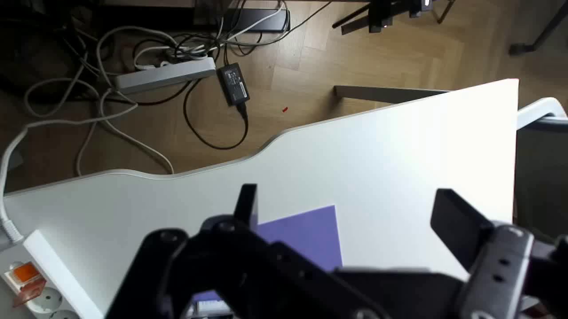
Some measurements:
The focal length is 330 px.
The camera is 0.486 meters above the work surface.
